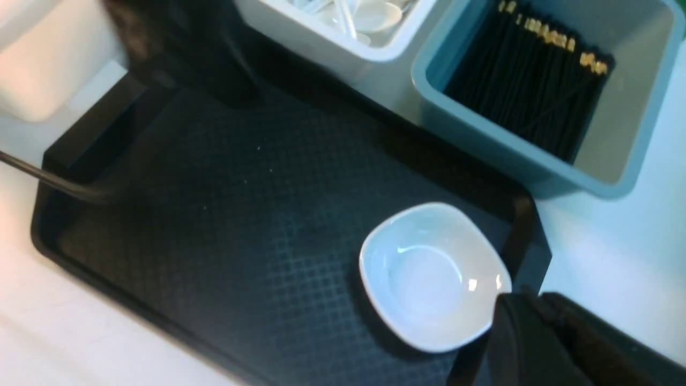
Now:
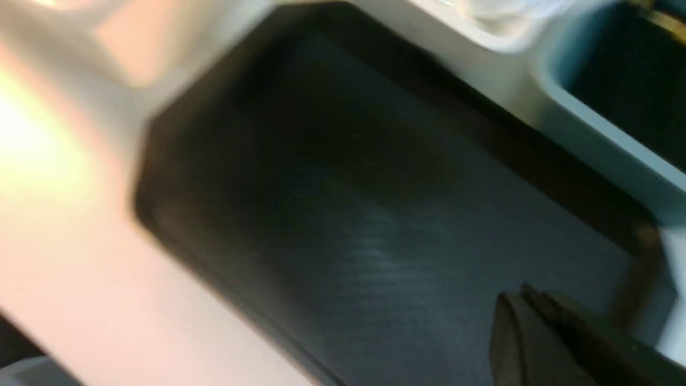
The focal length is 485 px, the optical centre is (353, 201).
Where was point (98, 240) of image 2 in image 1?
[3, 273]
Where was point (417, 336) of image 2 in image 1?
[329, 322]
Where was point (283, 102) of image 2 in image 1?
[182, 121]
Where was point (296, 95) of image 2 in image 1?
[194, 113]
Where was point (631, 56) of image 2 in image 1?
[496, 54]
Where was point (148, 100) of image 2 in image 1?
[44, 132]
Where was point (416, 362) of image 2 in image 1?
[330, 346]
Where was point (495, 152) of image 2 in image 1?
[386, 149]
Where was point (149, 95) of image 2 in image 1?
[45, 127]
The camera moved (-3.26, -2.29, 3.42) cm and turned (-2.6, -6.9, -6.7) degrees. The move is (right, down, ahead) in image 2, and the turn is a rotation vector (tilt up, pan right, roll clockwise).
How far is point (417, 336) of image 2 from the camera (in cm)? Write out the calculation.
In image 1: (329, 322)
Lens distortion: small
Corrected for the turn = (329, 322) rotated by (2.6, 6.9, 6.7) degrees = (375, 299)
Parallax in x = 375 − 417 = -42 px
Pixels from centre = 375 − 353 = 22 px
Depth = (focal length × move right − pixels from centre × move ahead) ÷ parallax = (485 × (-3.26) − 22 × 3.42) ÷ (-42) = (-1581.1 − 75.24) ÷ (-42) = -1656.34 ÷ (-42) = 39.4 cm
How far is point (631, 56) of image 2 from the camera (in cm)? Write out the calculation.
In image 1: (496, 54)
Lens distortion: small
Corrected for the turn = (496, 54) rotated by (2.6, 6.9, 6.7) degrees = (584, 45)
Parallax in x = 584 − 631 = -47 px
Pixels from centre = 584 − 353 = 231 px
Depth = (focal length × move right − pixels from centre × move ahead) ÷ parallax = (485 × (-3.26) − 231 × 3.42) ÷ (-47) = (-1581.1 − 790.02) ÷ (-47) = -2371.12 ÷ (-47) = 50.4 cm
